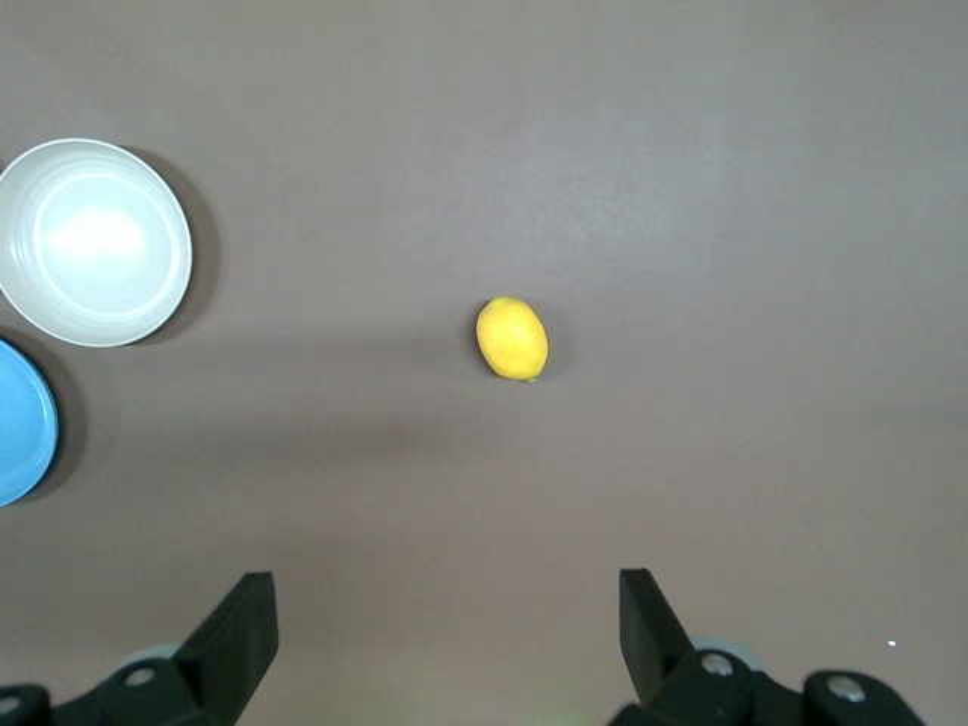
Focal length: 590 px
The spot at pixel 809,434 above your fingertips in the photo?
Yes.

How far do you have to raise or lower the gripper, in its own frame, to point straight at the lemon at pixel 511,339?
It's 3.9 cm up.

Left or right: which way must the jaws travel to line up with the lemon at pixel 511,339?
Right, as far as I can tell.

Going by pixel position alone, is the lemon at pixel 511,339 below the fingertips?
No.

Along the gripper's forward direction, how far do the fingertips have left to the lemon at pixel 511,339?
About 38.5 cm along the axis.

